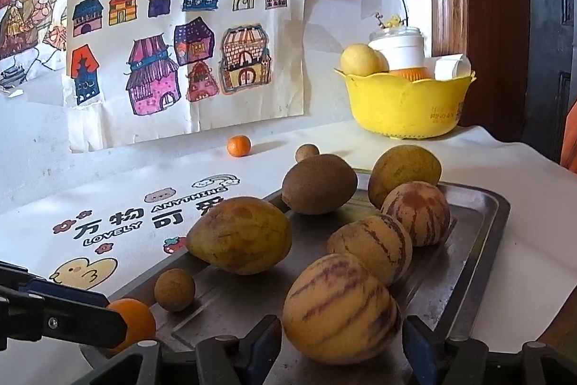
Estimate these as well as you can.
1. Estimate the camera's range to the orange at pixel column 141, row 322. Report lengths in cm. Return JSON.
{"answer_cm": 16.5}
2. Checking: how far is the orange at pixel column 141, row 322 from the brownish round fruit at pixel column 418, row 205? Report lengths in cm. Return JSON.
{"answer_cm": 18.7}
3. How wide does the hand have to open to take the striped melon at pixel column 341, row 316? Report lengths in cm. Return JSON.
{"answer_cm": 4.2}
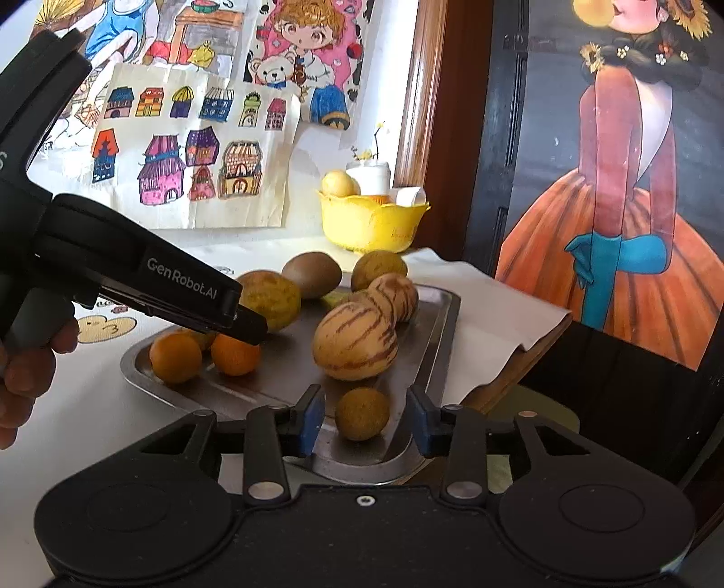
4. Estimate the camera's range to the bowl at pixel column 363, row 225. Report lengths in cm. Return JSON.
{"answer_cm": 53.8}
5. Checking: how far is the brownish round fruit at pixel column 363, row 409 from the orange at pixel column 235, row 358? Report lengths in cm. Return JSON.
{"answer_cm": 9.1}
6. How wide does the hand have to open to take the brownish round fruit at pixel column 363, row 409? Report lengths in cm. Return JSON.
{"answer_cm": 2.8}
